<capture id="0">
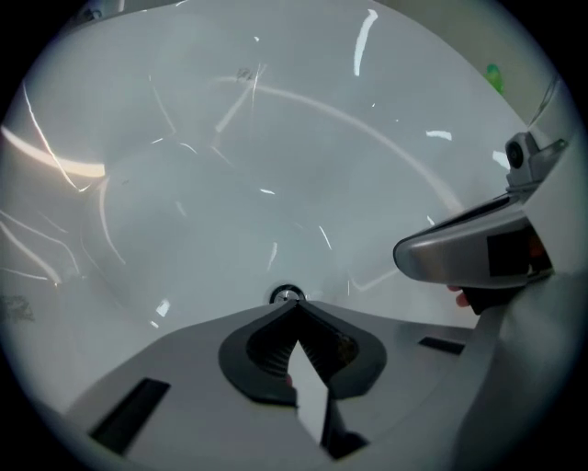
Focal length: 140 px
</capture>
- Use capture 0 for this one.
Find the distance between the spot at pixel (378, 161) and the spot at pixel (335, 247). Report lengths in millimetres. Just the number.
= 160
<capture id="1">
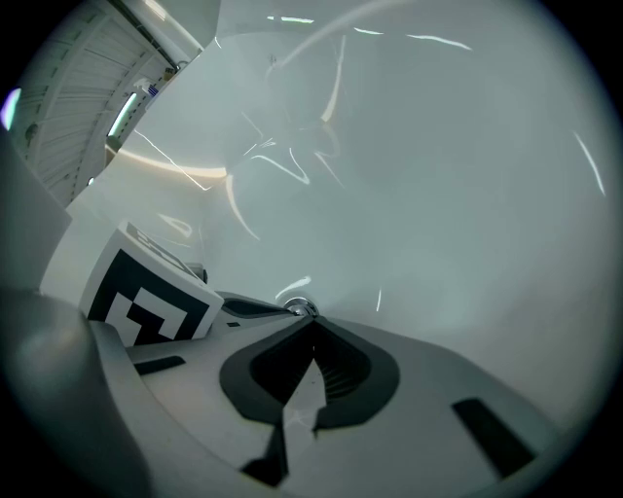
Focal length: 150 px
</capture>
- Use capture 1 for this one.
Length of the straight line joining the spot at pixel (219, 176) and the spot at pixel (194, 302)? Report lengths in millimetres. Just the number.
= 636
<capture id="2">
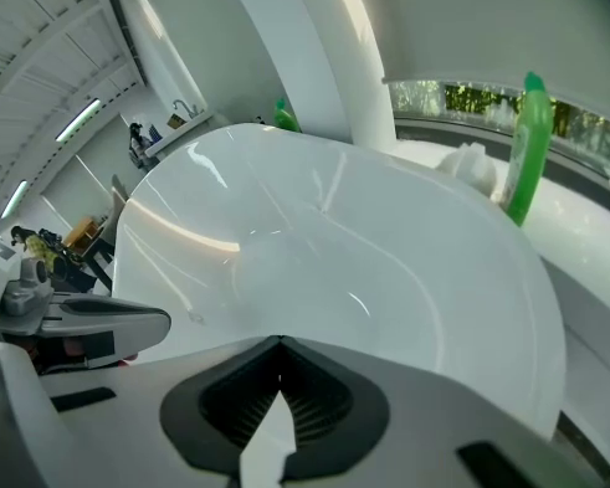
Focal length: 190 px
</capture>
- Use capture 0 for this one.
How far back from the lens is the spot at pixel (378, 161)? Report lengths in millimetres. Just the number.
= 178
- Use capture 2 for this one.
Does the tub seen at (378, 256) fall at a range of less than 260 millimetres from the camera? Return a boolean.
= False
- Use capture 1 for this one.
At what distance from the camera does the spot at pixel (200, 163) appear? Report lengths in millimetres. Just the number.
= 486
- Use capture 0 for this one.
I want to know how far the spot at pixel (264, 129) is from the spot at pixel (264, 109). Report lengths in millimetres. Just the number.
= 36
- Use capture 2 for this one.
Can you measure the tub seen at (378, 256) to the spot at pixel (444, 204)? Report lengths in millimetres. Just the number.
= 212
